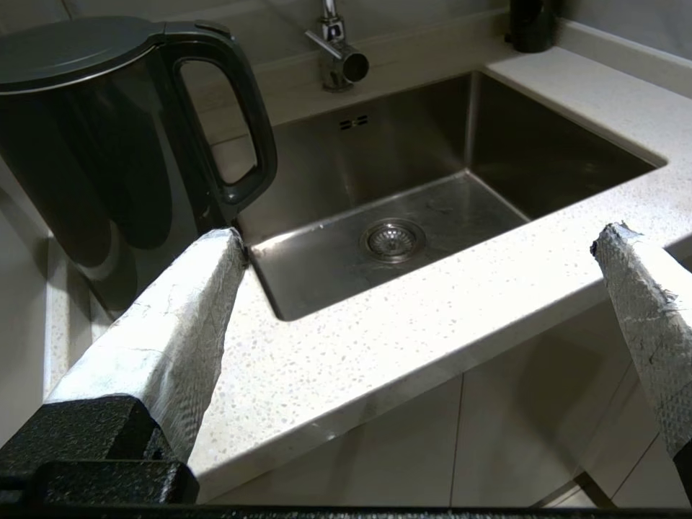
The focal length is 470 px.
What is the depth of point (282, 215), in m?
0.809
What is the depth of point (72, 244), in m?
0.354
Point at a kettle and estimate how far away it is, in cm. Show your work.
Location: (97, 145)
Opposite edges: (26, 194), (231, 35)
Size in the image = √((231 - 26)² + (194 - 35)²) = 259 px
Actual size ≈ 18.1 cm
Distance = focal length × actual size / size in the image = 470 × 18.1 / 259 = 32.8 cm
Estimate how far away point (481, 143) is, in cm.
89.2
